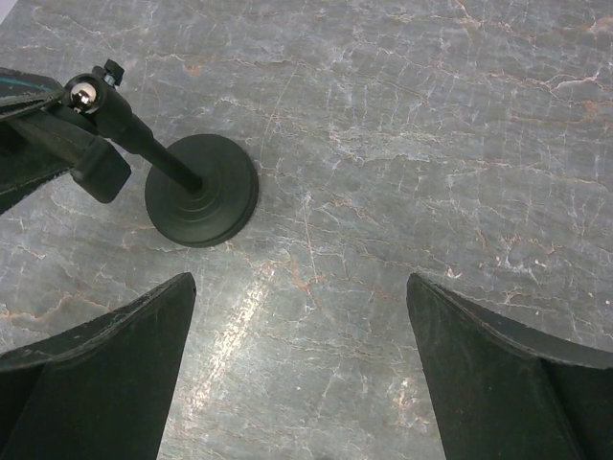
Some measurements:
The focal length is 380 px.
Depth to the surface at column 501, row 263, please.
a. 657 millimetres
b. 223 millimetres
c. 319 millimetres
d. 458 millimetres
c
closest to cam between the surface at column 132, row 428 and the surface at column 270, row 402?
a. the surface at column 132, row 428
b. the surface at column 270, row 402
a
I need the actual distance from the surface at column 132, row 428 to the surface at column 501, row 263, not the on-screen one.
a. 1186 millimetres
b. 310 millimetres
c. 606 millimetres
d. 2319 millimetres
b
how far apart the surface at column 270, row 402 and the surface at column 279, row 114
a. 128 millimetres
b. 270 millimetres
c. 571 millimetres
b
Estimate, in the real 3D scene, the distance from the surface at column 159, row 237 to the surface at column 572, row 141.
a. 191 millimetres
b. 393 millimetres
b
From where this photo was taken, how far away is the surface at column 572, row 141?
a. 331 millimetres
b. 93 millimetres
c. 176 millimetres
a
